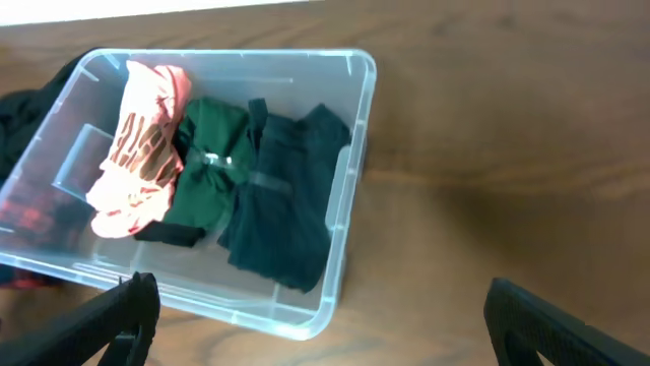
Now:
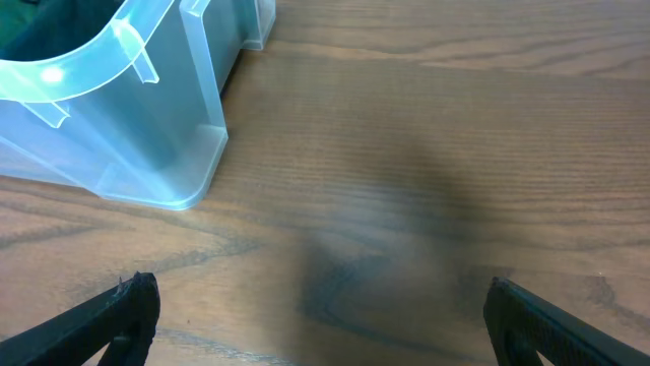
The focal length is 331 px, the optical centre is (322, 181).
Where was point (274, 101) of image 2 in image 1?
[374, 227]
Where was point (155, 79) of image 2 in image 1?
[334, 301]
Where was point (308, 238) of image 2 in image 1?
[406, 339]
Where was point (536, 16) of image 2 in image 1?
[589, 131]
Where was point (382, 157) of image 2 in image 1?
[454, 277]
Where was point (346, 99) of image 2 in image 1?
[426, 225]
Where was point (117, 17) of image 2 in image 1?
[324, 294]
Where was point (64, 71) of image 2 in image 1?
[308, 328]
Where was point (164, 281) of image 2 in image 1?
[322, 364]
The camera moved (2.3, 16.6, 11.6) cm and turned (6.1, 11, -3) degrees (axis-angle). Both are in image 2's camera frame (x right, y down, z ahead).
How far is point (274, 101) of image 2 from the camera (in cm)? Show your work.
Same point in image 1: (374, 227)
Lens distortion: small
Without the rotation = (374, 227) rotated by (-6.1, -11, 3) degrees = (307, 264)
Parallax in y = 264 - 101 = 163 px
Pixels from centre = 264 - 181 = 83 px
Depth = (focal length * move down - pixels from centre * move ahead) / parallax = (331 * 16.6 - 83 * 11.6) / 163 = (5494.6 - 962.8) / 163 = 4531.8 / 163 = 27.8 cm
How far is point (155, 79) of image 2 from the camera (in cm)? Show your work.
Same point in image 1: (334, 301)
Lens distortion: small
Without the rotation = (334, 301) rotated by (-6.1, -11, 3) degrees = (261, 343)
Parallax in y = 343 - 79 = 264 px
Pixels from centre = 343 - 181 = 162 px
Depth = (focal length * move down - pixels from centre * move ahead) / parallax = (331 * 16.6 - 162 * 11.6) / 264 = (5494.6 - 1879.2) / 264 = 3615.4 / 264 = 13.7 cm
